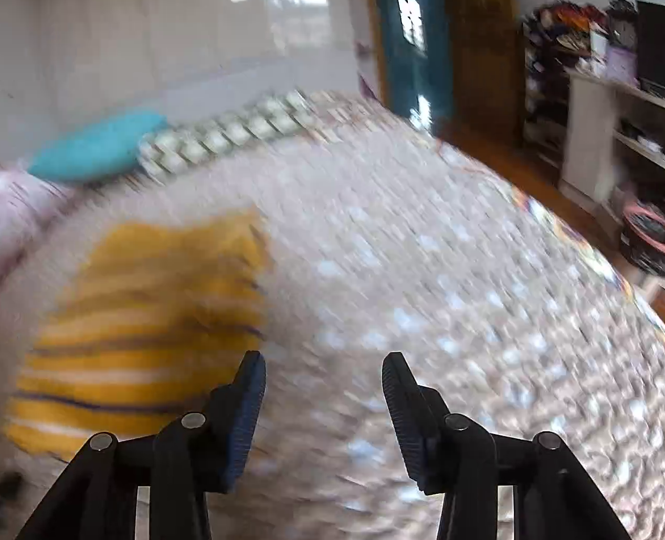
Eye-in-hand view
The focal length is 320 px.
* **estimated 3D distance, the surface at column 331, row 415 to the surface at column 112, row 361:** 14 cm
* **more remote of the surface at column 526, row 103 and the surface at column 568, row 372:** The surface at column 526, row 103
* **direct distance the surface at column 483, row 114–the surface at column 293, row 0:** 172 cm
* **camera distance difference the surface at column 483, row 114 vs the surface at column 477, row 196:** 190 cm
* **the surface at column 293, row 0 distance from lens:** 147 cm
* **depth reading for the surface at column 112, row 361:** 16 cm
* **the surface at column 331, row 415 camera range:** 17 cm
